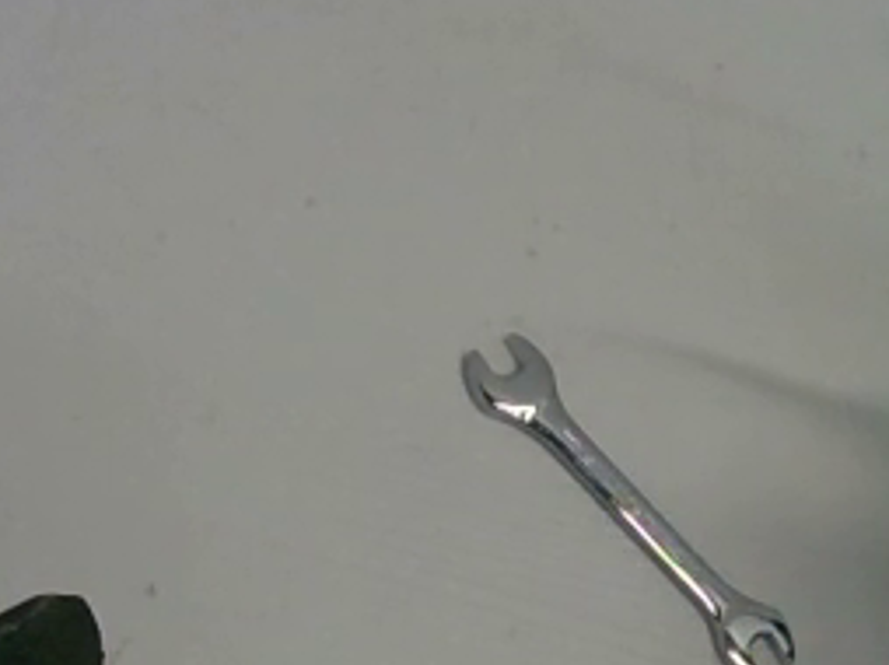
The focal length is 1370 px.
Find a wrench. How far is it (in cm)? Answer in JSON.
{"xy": [519, 393], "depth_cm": 48.3}
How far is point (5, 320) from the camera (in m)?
0.425
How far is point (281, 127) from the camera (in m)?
0.489
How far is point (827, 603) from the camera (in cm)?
50.1
